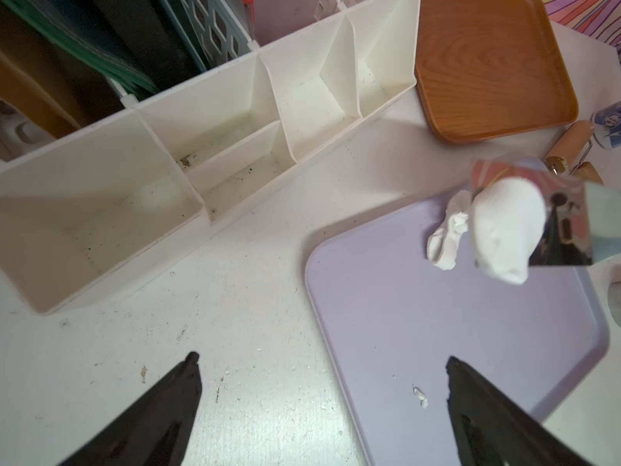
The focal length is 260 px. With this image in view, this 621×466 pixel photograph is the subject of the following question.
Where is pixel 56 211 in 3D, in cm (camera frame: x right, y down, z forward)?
(-15.8, -1.3, 16.7)

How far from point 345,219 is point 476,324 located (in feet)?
0.617

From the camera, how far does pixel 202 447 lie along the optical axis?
20.4 cm

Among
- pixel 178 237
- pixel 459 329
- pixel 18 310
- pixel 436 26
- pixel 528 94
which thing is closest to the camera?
pixel 178 237

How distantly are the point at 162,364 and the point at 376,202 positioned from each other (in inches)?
9.24

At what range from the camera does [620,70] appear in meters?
0.484

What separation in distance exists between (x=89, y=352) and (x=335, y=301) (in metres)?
0.191

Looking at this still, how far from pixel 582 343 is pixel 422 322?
0.842 ft

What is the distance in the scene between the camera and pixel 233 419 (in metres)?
0.212

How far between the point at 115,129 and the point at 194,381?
0.417 feet

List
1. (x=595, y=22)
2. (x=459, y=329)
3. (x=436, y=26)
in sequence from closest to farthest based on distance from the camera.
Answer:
1. (x=459, y=329)
2. (x=436, y=26)
3. (x=595, y=22)

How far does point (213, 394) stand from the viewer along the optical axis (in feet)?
0.691

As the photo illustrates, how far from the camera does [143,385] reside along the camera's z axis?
0.199 metres

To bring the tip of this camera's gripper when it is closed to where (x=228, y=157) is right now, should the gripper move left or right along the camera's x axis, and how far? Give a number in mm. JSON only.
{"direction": "left", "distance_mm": 61}

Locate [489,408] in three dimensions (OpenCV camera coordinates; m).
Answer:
(0.049, 0.045, 0.070)

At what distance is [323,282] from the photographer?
24.8cm

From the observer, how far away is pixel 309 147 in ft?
0.778

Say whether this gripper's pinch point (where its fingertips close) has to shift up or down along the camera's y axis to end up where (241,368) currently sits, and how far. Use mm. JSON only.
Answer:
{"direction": "down", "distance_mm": 55}

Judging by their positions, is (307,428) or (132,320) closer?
(132,320)

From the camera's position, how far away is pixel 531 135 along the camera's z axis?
370 mm

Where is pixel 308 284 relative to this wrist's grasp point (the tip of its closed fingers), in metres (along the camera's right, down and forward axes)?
(-0.005, -0.005, 0.148)

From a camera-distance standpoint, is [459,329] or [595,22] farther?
[595,22]

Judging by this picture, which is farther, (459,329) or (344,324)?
(459,329)

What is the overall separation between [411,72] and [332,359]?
27.6 centimetres

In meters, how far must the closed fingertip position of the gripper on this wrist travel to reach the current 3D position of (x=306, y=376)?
0.153

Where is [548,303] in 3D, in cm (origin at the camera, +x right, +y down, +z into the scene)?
(30.8, 8.6, 32.6)

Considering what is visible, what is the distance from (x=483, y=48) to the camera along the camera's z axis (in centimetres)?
36.5
